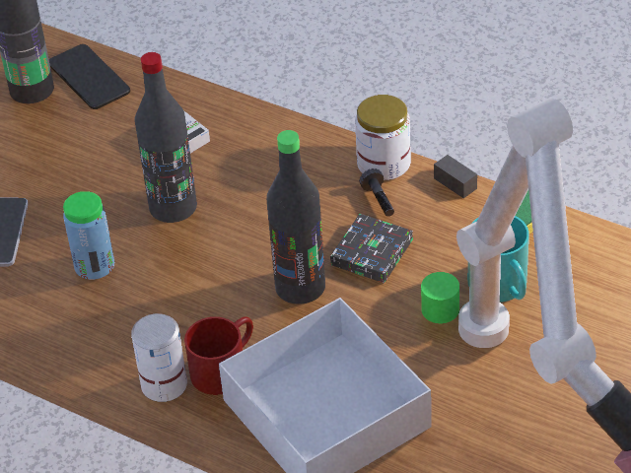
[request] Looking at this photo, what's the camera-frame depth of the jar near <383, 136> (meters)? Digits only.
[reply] 2.79
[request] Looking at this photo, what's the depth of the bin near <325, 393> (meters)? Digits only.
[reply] 2.56
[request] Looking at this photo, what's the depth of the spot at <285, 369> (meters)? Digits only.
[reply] 2.60
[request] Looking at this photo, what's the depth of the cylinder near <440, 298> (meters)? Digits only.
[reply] 2.61
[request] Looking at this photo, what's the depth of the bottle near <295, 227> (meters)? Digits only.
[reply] 2.57
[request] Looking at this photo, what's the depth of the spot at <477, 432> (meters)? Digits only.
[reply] 2.50
